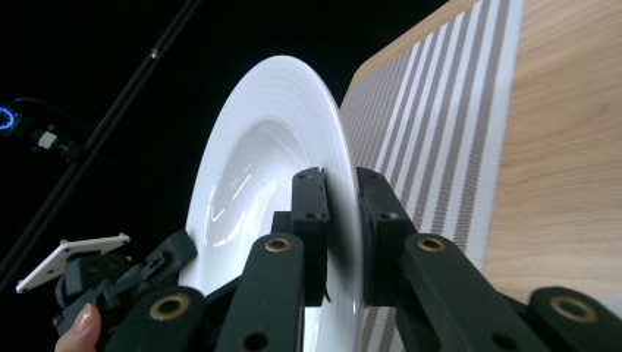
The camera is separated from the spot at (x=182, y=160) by 1071 millimeters.
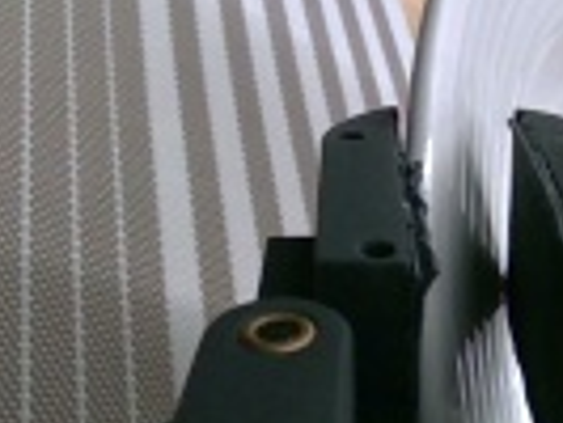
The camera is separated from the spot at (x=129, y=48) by 272 millimeters.
